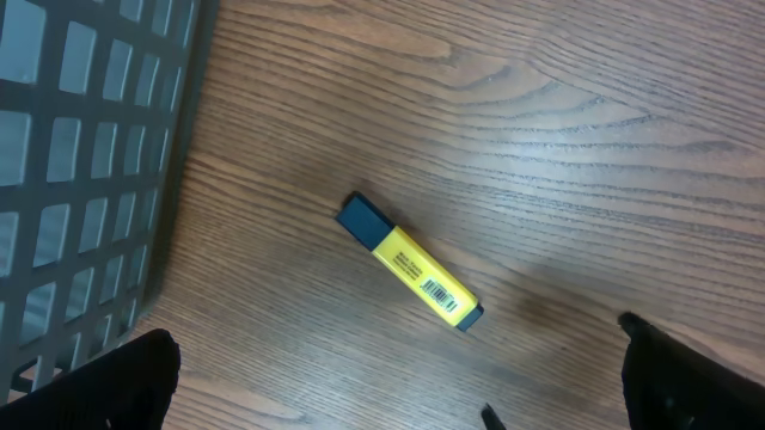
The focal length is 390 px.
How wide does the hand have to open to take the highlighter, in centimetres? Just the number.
2.3
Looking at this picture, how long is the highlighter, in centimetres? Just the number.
11.5
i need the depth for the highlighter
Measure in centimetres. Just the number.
25.2
